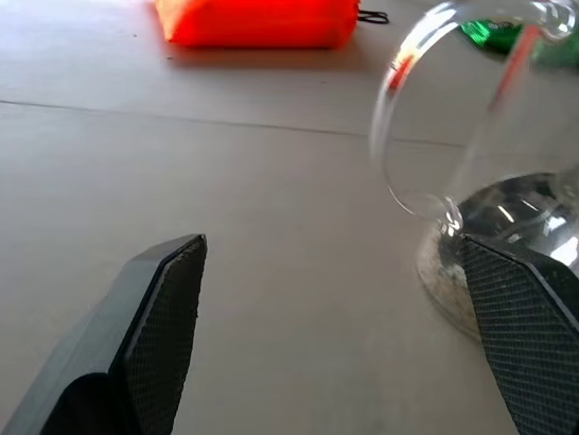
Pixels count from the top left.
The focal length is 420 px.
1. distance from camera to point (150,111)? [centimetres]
22.8 cm
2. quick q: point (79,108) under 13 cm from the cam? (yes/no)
no
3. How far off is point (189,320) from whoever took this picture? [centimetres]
8.7 cm
